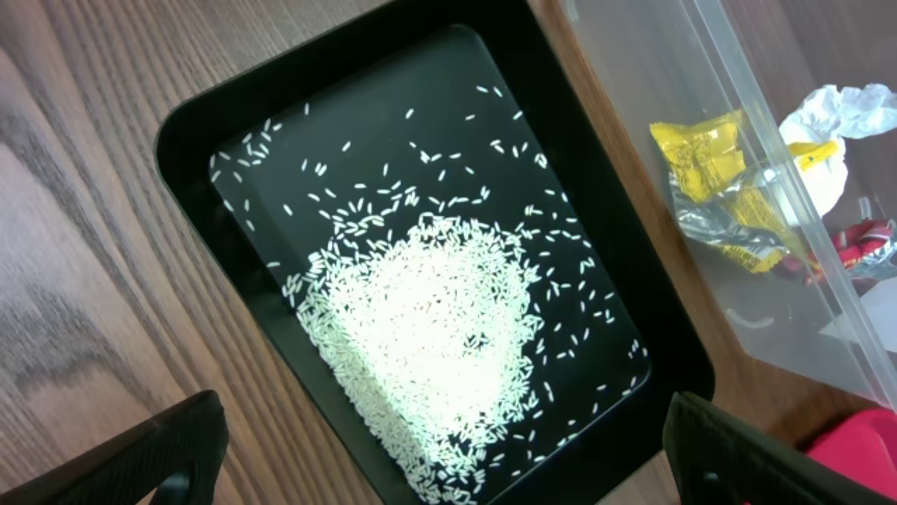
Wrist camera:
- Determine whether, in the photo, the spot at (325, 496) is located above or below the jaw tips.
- In the photo, the spot at (325, 496) is below the jaw tips.
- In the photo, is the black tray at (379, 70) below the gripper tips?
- No.
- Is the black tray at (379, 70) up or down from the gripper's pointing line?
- It's up.
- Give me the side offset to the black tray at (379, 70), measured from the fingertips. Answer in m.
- 0.037 m left, approximately.
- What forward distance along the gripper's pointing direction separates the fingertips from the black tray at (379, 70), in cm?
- About 19.0 cm, forward only.
